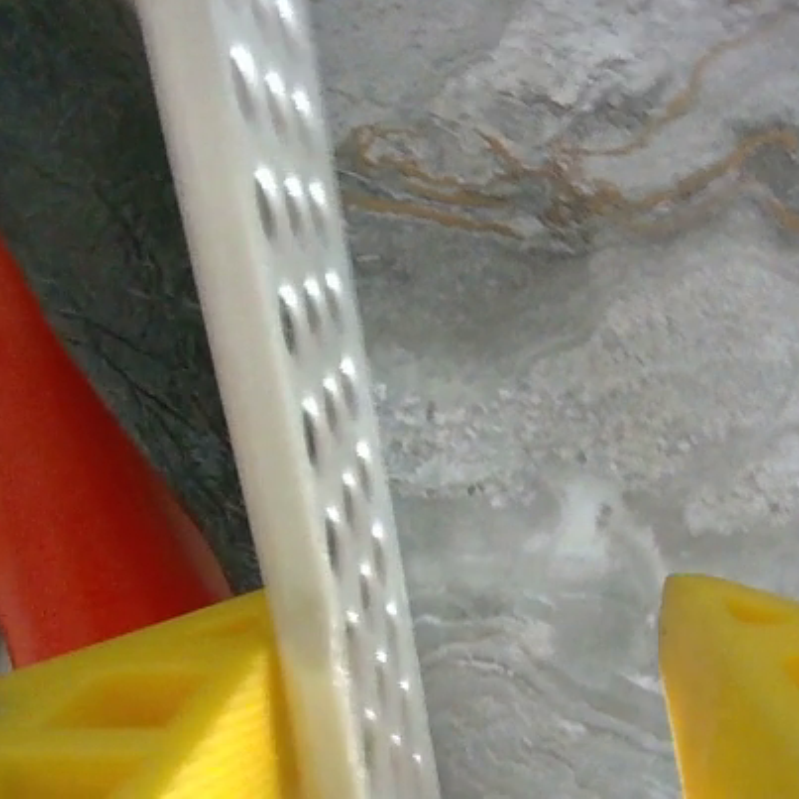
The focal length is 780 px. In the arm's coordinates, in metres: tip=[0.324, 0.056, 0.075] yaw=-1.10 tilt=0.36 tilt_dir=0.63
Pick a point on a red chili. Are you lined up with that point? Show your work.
Red chili: pixel (30, 482)
Spot straight below the gripper: (510, 477)
Offset right in the picture ~ -0.082 m
Offset up in the picture ~ 0.006 m
Picture right, in the arm's axes = (cos(yaw), sin(yaw)) = (cos(-1.10), sin(-1.10)) = (0.454, -0.891)
Picture up, in the arm's axes = (-sin(yaw), cos(yaw)) = (0.891, 0.454)
Move = offset right * picture right + offset up * picture up = -0.082 * (0.454, -0.891) + 0.006 * (0.891, 0.454) = (-0.032, 0.076) m
Goal = tip + move = (0.324, 0.056) + (-0.032, 0.076) = (0.292, 0.132) m
Distance to move = sqrt((-0.032)**2 + 0.076**2) = 0.082 m
Lined up (within 0.02 m)? 0.082 >= 0.02, so no
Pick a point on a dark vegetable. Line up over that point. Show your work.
Dark vegetable: pixel (70, 205)
Spot straight below the gripper: (510, 477)
Offset right in the picture ~ -0.068 m
Offset up in the picture ~ 0.052 m
Picture right, in the arm's axes = (cos(yaw), sin(yaw)) = (cos(-1.10), sin(-1.10)) = (0.454, -0.891)
Picture up, in the arm's axes = (-sin(yaw), cos(yaw)) = (0.891, 0.454)
Move = offset right * picture right + offset up * picture up = -0.068 * (0.454, -0.891) + 0.052 * (0.891, 0.454) = (0.015, 0.084) m
Goal = tip + move = (0.324, 0.056) + (0.015, 0.084) = (0.339, 0.140) m
Distance to move = sqrt(0.015**2 + 0.084**2) = 0.085 m
Already lined up (within 0.02 m)? 0.085 >= 0.02, so no
